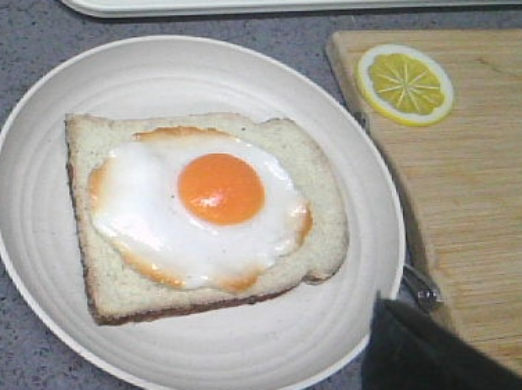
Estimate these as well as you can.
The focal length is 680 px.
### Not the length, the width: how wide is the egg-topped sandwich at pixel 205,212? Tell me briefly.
I'd say 13.4 centimetres.

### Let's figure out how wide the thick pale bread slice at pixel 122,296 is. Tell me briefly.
Approximately 13.4 centimetres.

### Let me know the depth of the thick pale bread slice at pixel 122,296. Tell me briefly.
Roughly 29.4 centimetres.

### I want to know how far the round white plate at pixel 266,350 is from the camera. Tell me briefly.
30.6 centimetres.

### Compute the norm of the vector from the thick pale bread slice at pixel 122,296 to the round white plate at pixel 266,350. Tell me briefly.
~7.0 centimetres

